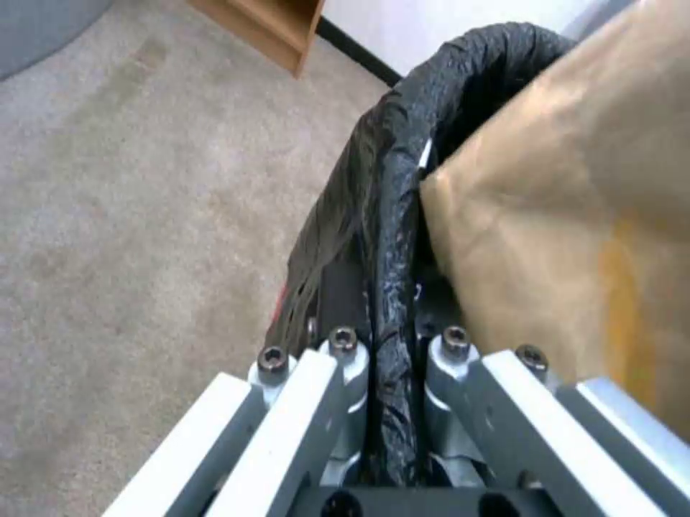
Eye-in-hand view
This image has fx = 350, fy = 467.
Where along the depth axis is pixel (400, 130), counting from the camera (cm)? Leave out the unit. 11.5
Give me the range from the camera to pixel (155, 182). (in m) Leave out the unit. 0.558
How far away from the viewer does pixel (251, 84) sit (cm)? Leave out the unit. 84.1
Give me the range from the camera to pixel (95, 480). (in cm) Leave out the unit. 34.3
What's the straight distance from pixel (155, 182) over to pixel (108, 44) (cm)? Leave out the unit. 27.7
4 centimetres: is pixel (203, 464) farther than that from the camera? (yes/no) Yes.
